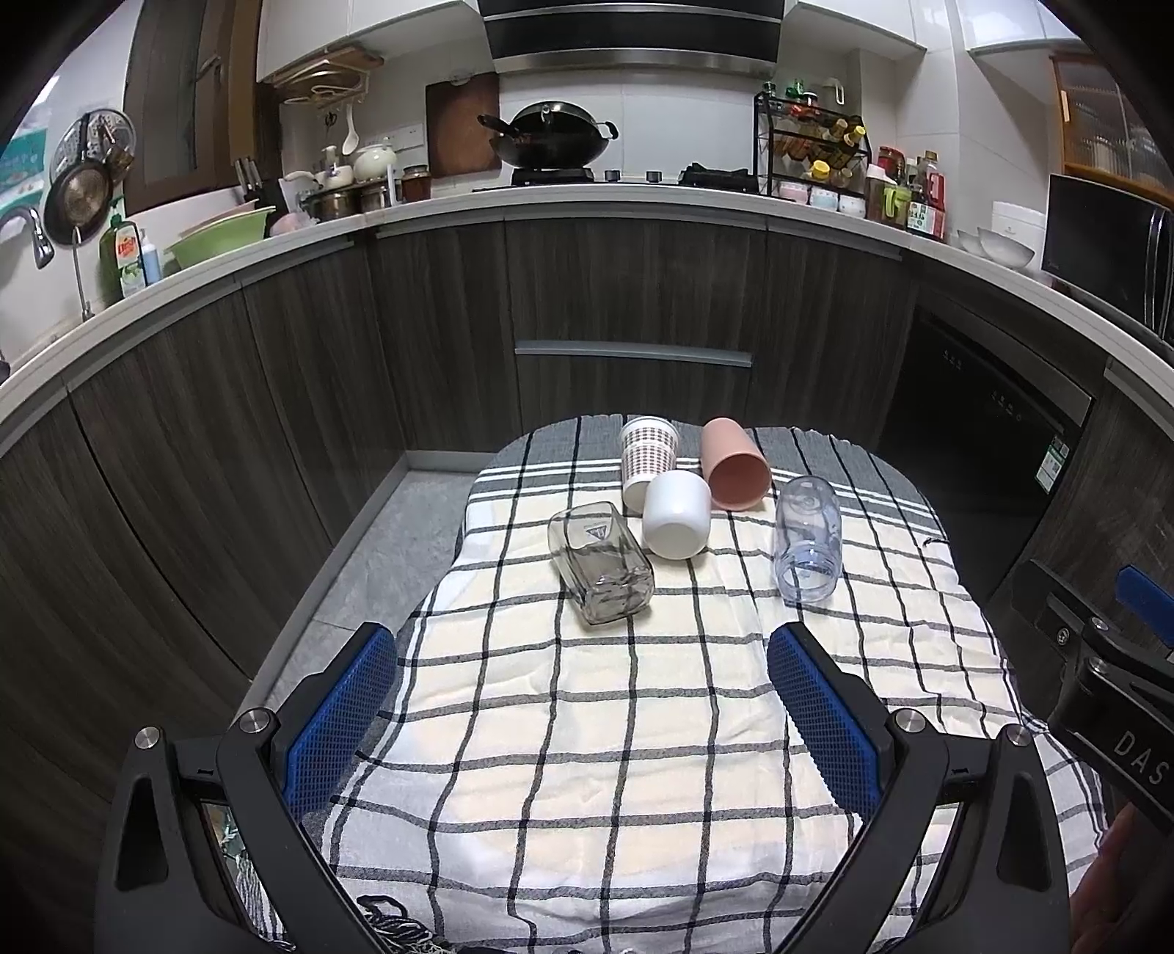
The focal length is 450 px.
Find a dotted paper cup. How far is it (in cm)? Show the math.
Position in the image: (650, 442)
Endpoints: (621, 465), (675, 465)
Apparent span = 675 - 621 = 54 px
True span: about 5.8 cm
Distance = focal length * true span / apparent span = 450 * 5.8 / 54 = 48.3 cm
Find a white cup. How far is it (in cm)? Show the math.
Position in the image: (679, 505)
Endpoints: (676, 470), (676, 559)
Apparent span = 559 - 470 = 89 px
True span: about 8.5 cm
Distance = focal length * true span / apparent span = 450 * 8.5 / 89 = 43.0 cm
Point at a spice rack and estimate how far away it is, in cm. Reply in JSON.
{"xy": [780, 140], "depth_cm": 94.4}
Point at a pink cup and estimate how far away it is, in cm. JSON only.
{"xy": [735, 468], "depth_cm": 47.7}
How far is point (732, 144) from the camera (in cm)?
108.1
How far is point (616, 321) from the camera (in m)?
1.010
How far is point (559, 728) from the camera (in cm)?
29.2
